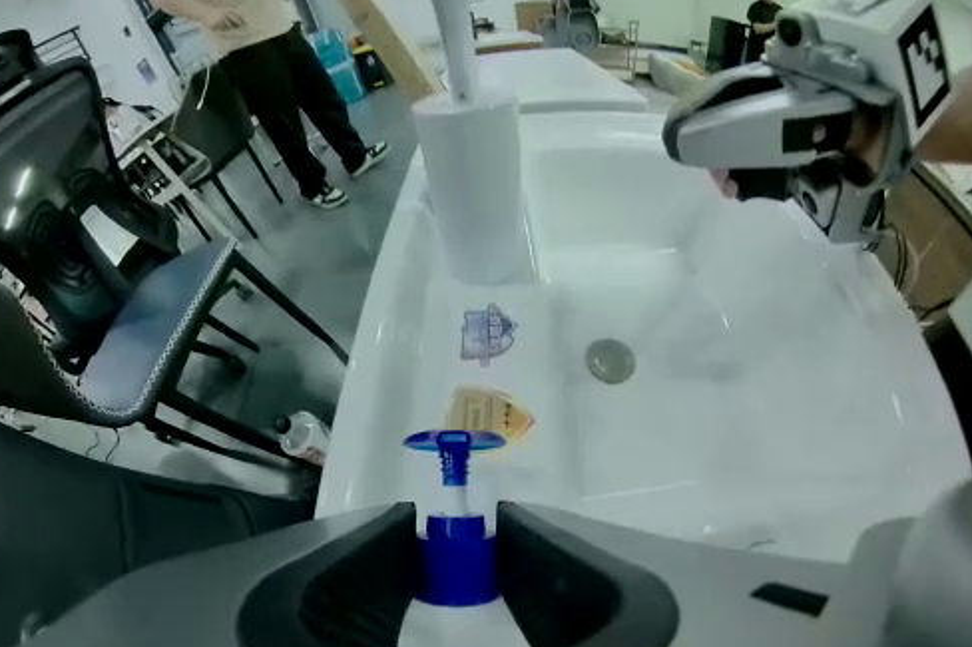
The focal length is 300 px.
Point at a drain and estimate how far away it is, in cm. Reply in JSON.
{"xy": [610, 363], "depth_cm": 32.8}
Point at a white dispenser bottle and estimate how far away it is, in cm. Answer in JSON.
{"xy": [477, 188], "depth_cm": 14.7}
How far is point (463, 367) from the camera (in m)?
0.173
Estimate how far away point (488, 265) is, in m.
0.188
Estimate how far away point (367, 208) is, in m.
1.289
